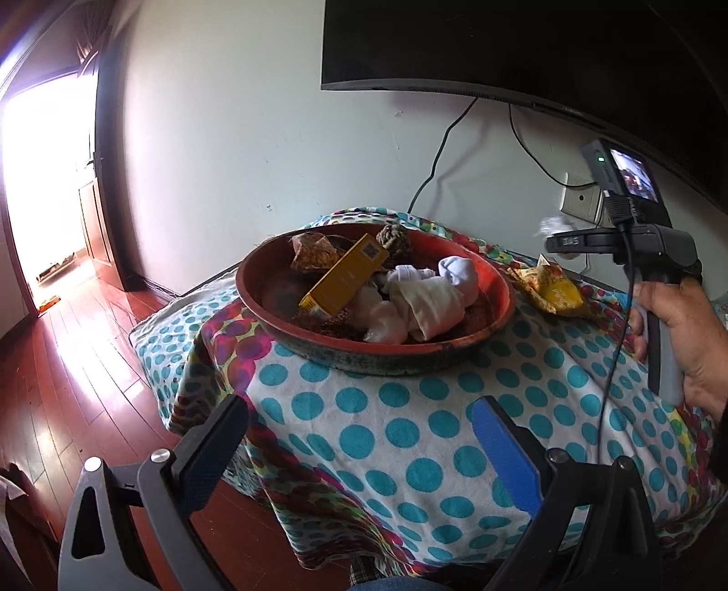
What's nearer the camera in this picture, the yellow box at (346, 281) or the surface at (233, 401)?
The surface at (233, 401), it seems.
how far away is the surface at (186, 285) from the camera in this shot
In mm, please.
Estimated at 1207 mm.
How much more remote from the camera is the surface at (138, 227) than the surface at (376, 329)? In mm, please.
Looks like 975 mm.
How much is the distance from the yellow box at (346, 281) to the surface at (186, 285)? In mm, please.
They're about 1291 mm apart.
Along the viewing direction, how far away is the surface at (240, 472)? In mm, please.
The surface at (240, 472) sits about 467 mm away.
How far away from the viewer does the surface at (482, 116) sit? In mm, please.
Approximately 416 mm.
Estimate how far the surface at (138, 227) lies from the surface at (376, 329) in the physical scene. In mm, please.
Around 1725 mm.
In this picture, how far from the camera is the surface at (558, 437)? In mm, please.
Close to 166 mm.
